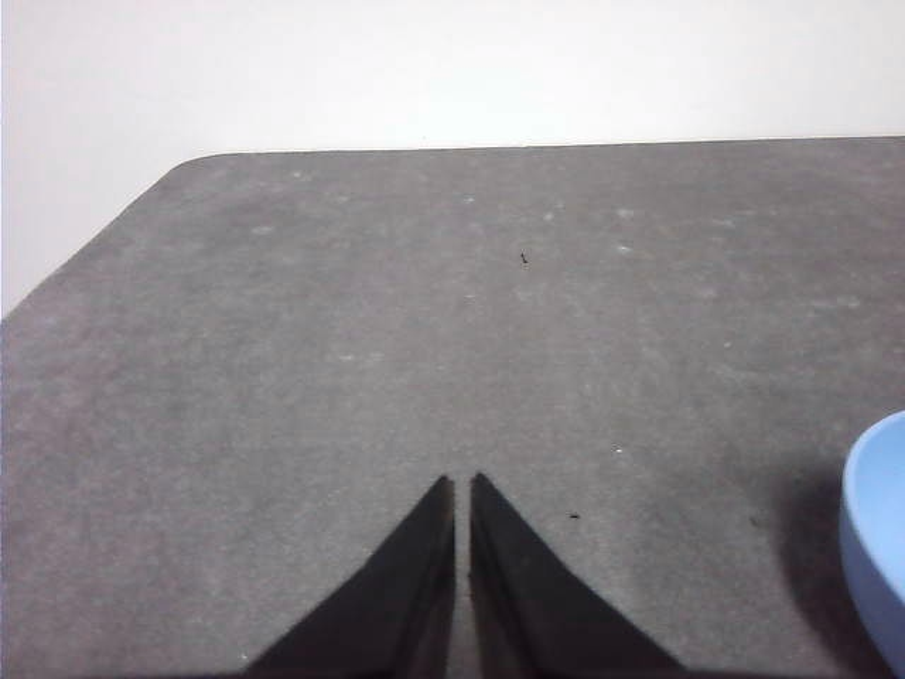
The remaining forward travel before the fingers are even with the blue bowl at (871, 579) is 1.8 in.
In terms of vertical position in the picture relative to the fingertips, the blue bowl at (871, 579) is further down.
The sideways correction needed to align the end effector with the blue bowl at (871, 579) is 4.7 in to the right.
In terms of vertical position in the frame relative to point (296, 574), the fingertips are further up.
